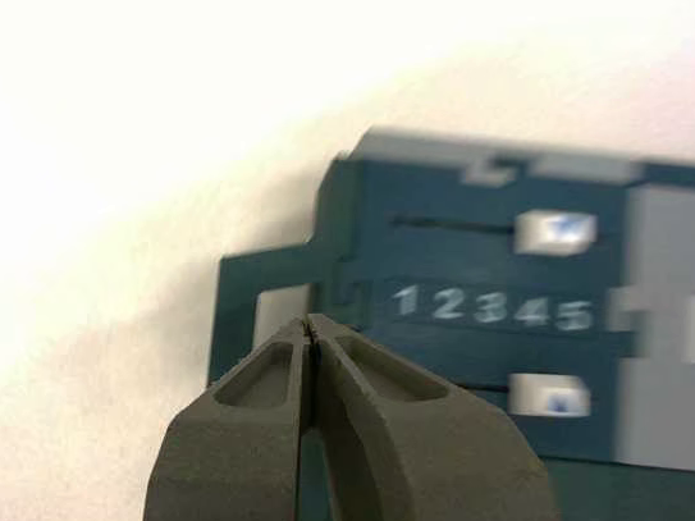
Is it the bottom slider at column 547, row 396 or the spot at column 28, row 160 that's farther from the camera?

The spot at column 28, row 160 is further away.

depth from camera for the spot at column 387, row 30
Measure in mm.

The camera is 306 mm from the spot at column 387, row 30.

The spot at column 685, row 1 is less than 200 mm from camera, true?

No.

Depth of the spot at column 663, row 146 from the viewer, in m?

About 0.321 m from the camera.

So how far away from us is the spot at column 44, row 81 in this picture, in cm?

About 27.8 cm from the camera.

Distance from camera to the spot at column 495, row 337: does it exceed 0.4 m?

No.

